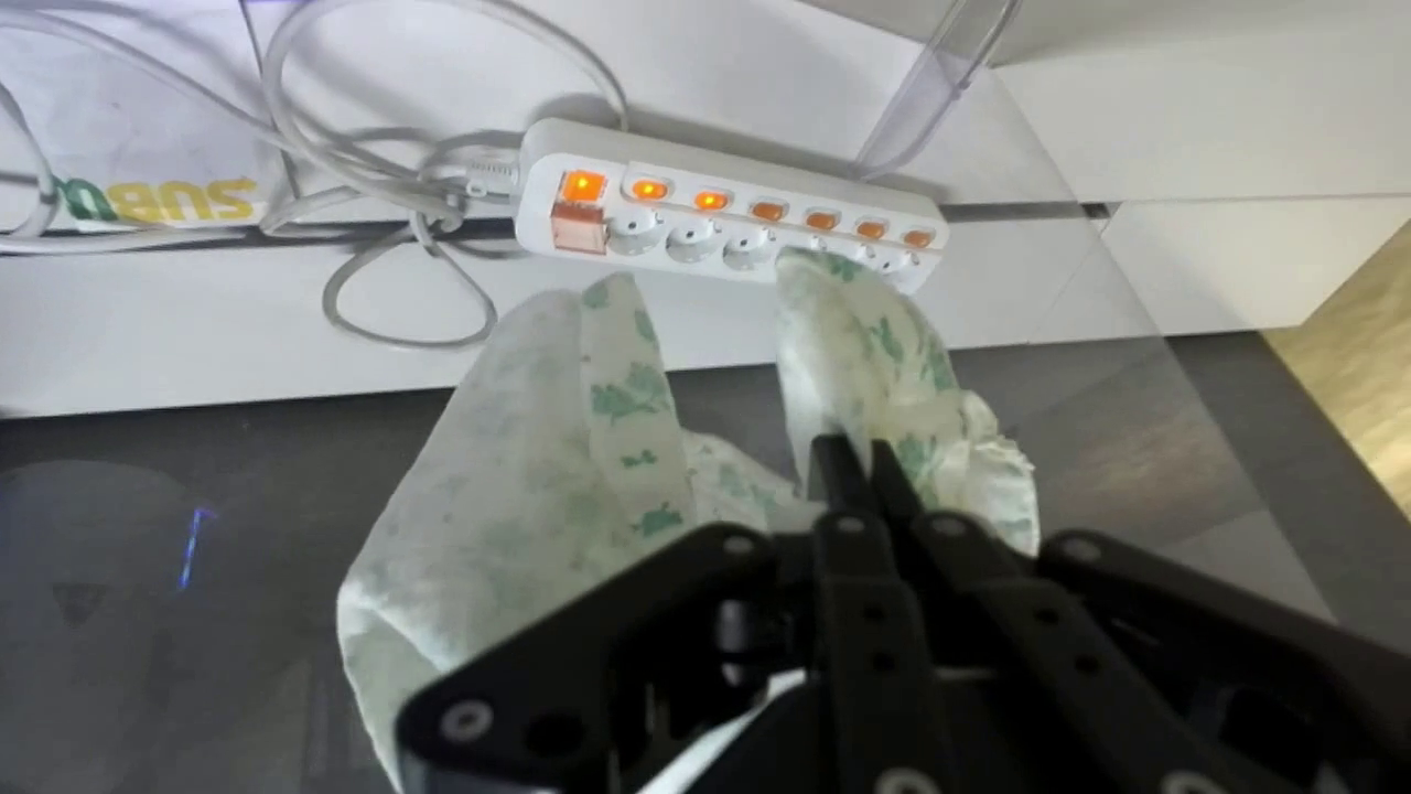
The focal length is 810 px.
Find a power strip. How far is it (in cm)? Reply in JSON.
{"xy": [634, 202], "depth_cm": 50.3}
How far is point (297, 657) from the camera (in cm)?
57.8
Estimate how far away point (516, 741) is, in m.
0.084
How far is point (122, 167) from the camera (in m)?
0.447
